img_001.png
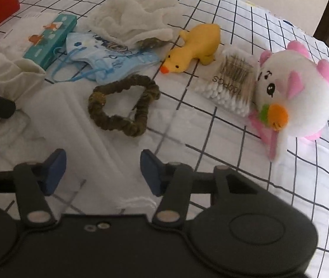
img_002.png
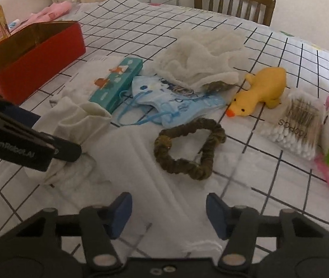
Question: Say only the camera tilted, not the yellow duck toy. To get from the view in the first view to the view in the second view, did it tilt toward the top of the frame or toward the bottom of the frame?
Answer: toward the top of the frame

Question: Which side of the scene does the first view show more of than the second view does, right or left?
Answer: right

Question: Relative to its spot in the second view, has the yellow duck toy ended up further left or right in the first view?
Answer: left

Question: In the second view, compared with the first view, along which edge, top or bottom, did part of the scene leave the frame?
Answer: bottom

